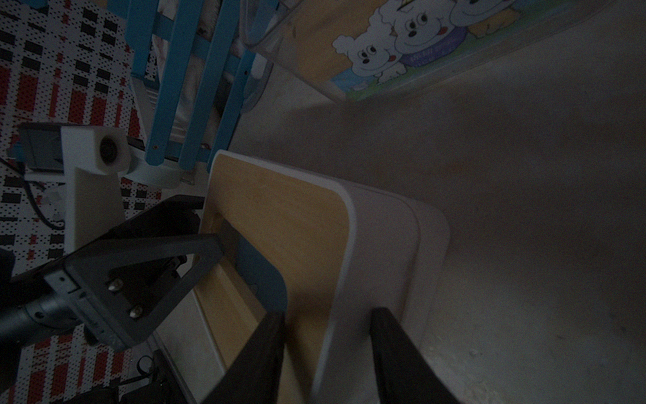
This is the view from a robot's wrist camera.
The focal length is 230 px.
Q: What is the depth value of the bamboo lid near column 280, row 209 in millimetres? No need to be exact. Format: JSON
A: {"value_mm": 113}
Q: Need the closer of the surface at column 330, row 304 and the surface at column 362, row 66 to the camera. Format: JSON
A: {"value": "surface at column 330, row 304"}
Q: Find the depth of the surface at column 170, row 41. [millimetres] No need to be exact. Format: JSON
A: {"value_mm": 260}
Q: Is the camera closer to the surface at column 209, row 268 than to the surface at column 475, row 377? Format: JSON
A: {"value": false}
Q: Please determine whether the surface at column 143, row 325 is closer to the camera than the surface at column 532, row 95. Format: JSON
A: {"value": false}
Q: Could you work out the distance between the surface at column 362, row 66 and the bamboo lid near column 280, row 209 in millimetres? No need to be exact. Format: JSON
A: {"value_mm": 106}
